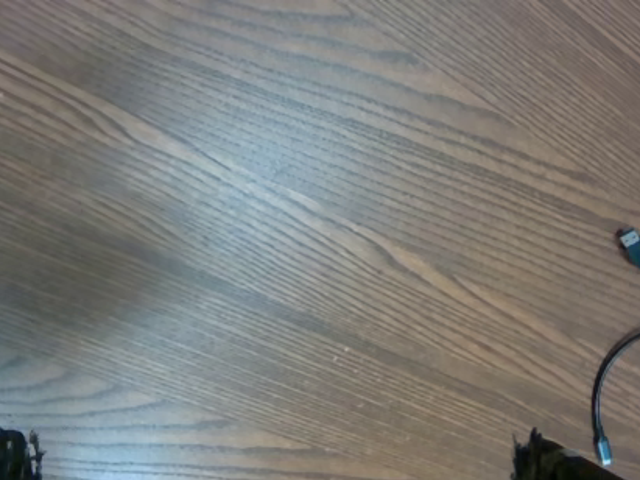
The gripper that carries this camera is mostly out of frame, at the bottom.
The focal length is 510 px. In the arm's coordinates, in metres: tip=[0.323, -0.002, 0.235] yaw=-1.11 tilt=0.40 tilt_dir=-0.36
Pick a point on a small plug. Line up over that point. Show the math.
Small plug: at (634, 247)
Where the gripper would land: (167, 264)
Gap right in the picture ≈ 0.383 m
Gap up in the picture ≈ 0.004 m
Picture right, in the arm's axes = (cos(yaw), sin(yaw)) = (cos(-1.11), sin(-1.11)) = (0.445, -0.896)
Picture up, in the arm's axes = (-sin(yaw), cos(yaw)) = (0.896, 0.445)
Move = gap right * picture right + gap up * picture up = 0.383 * (0.445, -0.896) + 0.004 * (0.896, 0.445) = (0.174, -0.341) m
Goal = tip + move = (0.323, -0.002) + (0.174, -0.341) = (0.497, -0.343) m
Distance to move = sqrt(0.174^2 + (-0.341)^2) = 0.383 m
Lined up before moving (within 0.02 m)? 0.383 >= 0.02, so no
